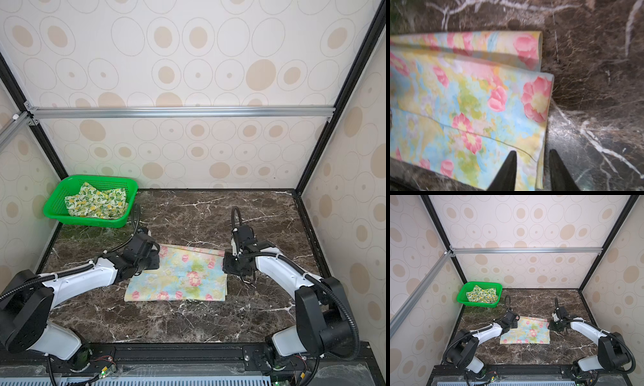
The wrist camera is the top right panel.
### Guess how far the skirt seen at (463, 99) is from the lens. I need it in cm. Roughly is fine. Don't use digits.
Sixteen centimetres

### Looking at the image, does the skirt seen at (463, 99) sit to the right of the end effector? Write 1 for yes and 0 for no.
0

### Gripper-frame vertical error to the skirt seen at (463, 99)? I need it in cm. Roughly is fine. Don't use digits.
Up one centimetre

